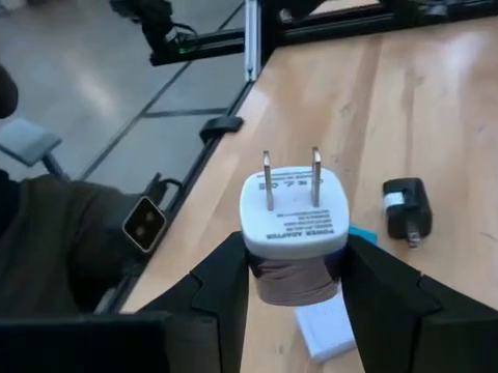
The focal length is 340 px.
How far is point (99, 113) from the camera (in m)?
2.703
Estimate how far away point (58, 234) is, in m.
0.649
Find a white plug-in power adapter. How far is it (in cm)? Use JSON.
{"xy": [294, 202], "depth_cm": 8.9}
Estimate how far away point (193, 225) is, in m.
0.342
